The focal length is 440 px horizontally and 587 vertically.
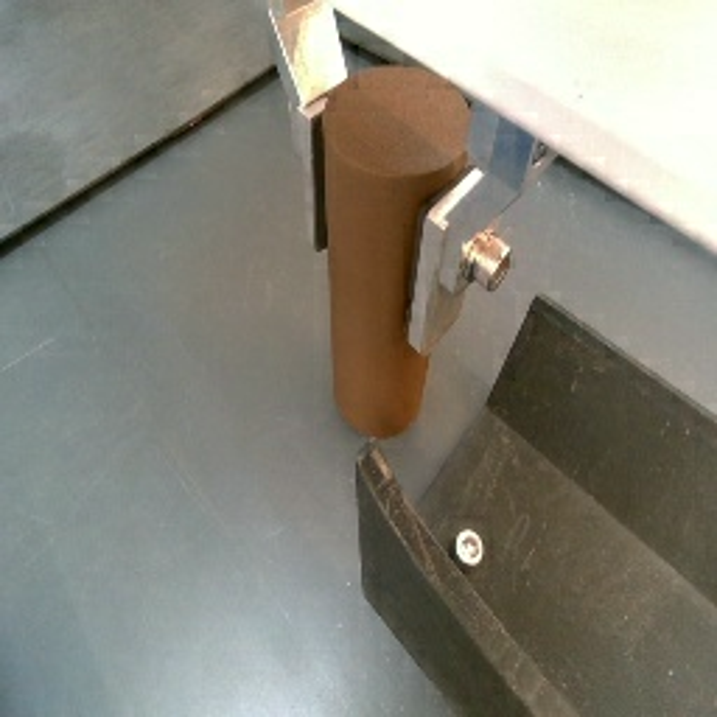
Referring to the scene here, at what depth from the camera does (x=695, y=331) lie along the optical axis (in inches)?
8.18

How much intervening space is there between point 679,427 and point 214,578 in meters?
0.170

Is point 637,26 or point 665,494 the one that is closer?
point 637,26

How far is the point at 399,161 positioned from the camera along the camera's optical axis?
117 mm

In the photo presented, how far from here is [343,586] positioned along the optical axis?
160 mm

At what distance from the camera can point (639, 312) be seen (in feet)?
0.705

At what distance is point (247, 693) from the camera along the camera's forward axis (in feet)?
0.477

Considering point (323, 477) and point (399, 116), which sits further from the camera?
point (323, 477)

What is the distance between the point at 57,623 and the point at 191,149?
0.230m

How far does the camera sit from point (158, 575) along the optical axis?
165 mm

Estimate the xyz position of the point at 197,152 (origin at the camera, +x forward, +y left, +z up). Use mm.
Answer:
(298, 104, 107)

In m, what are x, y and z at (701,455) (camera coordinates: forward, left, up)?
(0.145, -0.117, -0.023)

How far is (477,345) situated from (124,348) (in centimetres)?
17.4

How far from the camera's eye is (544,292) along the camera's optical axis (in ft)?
0.734

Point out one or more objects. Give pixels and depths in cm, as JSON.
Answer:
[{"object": "grey floor", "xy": [169, 449], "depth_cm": 19.0}, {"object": "fixture", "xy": [547, 533], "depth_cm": 15.9}]

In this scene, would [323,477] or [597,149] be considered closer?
[597,149]

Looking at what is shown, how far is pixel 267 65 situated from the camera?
333 mm

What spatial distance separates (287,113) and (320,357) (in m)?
0.172
